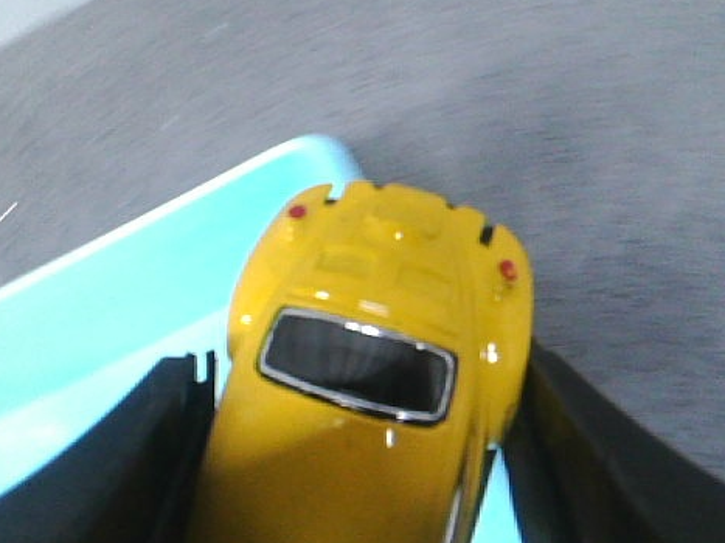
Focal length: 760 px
Locate the tape and estimate the distance from the camera (mm).
=> no tape in this image
Find the yellow beetle and give the pixel.
=> (364, 433)
Give me the range from the camera to the surface at (250, 385). (Unit: mm)
=> 101 mm
What depth does the camera see the surface at (308, 498) at? (Unit: mm)
=> 97 mm
